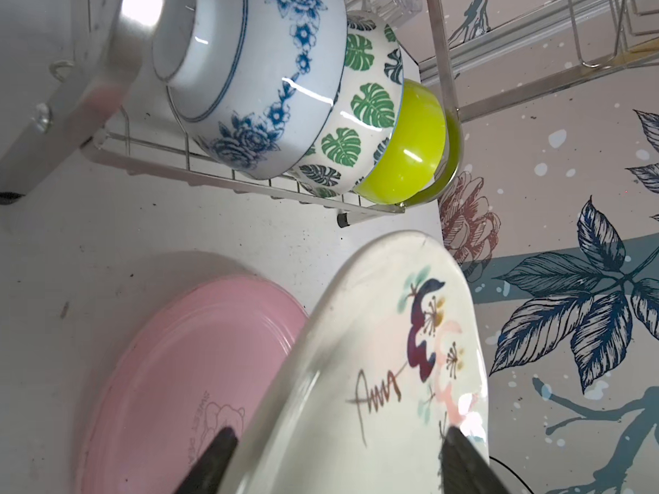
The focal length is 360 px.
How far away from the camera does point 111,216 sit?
22.3cm

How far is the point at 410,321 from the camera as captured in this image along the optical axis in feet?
0.46

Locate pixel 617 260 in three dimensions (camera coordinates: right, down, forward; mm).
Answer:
(516, 23, 641)

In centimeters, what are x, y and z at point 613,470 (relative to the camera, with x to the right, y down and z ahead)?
(50.6, 37.2, 64.8)

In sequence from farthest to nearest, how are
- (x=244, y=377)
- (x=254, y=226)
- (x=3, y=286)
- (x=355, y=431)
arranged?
(x=254, y=226) > (x=244, y=377) > (x=3, y=286) > (x=355, y=431)

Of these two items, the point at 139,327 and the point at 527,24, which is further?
the point at 527,24

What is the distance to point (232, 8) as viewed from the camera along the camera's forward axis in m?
0.16

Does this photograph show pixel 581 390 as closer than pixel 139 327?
No

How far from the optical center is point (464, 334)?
17.6cm

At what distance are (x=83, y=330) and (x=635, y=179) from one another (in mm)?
808

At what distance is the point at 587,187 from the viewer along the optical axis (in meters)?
0.67

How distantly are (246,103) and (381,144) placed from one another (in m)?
0.09

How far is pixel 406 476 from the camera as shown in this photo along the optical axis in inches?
5.38

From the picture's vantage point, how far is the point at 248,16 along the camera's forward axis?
155 mm

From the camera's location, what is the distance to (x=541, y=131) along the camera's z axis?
2.341 feet

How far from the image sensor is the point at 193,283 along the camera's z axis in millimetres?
263

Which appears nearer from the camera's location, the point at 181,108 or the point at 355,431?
the point at 355,431

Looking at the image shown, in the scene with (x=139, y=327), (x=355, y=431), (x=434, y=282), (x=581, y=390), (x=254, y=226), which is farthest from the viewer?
(x=581, y=390)

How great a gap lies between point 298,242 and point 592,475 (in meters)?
0.71

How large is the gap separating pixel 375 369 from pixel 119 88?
0.12 meters

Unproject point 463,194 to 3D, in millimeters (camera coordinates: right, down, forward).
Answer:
(300, -111, 805)

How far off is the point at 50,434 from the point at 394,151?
27.2cm

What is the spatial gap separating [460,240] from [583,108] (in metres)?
0.33
